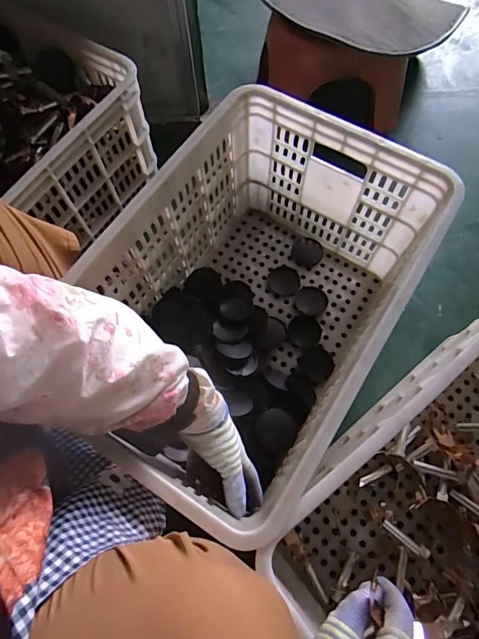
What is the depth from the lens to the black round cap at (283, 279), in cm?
78.7
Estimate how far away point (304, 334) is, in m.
0.742
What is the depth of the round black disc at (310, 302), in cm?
77.1
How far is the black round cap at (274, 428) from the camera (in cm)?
62.5
